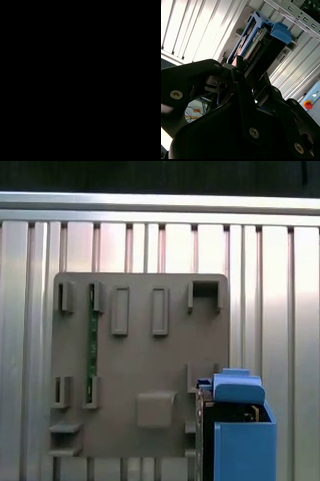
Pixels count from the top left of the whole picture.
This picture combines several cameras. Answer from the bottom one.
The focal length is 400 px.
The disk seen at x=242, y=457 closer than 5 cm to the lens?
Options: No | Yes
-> No
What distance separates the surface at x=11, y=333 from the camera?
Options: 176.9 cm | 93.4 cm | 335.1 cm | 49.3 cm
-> 49.3 cm
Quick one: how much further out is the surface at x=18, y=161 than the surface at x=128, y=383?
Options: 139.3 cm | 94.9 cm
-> 94.9 cm
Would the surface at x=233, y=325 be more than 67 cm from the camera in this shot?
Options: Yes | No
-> No
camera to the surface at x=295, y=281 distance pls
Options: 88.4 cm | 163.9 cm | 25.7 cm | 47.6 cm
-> 47.6 cm
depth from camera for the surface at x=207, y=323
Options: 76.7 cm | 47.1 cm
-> 47.1 cm
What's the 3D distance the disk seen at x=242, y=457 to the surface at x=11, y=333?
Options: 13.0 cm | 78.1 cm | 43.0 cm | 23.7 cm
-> 43.0 cm
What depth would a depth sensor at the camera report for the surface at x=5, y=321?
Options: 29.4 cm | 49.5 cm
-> 49.5 cm
